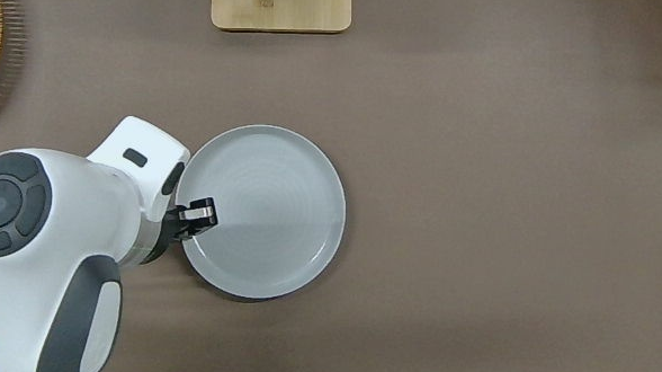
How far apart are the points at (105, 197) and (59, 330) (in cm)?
9.5
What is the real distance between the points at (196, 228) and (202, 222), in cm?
1.8
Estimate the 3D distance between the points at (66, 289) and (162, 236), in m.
0.167
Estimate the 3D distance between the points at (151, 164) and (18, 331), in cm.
17.9
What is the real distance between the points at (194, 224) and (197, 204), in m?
0.038
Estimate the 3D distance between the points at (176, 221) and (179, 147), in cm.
9.8
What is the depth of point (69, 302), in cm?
52.4
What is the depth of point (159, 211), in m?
0.650
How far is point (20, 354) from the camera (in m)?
0.511
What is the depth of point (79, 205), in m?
0.524
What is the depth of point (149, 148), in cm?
65.3
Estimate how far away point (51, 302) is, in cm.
51.9
